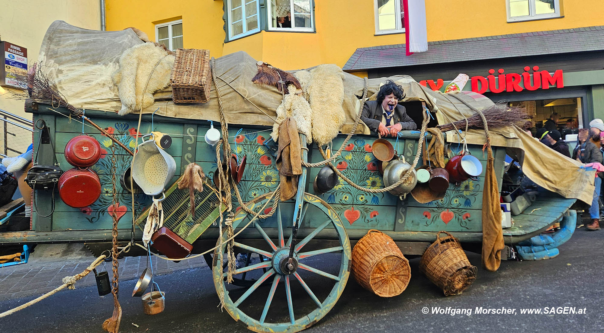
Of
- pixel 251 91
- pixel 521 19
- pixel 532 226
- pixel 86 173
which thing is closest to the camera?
pixel 86 173

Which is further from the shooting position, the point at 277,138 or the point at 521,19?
the point at 521,19

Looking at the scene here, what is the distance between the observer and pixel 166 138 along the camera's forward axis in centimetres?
316

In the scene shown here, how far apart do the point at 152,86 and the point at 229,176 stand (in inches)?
36.7

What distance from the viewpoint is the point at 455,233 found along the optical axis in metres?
3.92

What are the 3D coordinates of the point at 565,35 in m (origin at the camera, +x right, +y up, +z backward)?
(5.84, 2.91, -9.08)

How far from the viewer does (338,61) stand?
32.9ft

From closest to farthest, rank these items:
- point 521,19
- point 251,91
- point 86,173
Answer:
1. point 86,173
2. point 251,91
3. point 521,19

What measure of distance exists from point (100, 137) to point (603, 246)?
19.7 feet

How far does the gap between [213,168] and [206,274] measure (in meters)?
2.65

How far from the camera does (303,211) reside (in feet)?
11.5

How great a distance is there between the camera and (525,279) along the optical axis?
4.22 metres

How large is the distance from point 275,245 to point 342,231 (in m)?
0.57

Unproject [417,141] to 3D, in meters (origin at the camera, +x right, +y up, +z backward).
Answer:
(1.07, 0.24, -3.79)

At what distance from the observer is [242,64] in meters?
3.66

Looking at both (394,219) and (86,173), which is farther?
(394,219)

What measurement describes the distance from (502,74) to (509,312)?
7081 mm

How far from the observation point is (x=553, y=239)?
495cm

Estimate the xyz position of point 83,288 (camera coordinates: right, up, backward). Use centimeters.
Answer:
(-270, -151, -505)

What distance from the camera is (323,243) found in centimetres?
363

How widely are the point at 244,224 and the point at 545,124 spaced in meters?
8.45

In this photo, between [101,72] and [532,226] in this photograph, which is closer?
[101,72]

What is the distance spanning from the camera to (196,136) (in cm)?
330
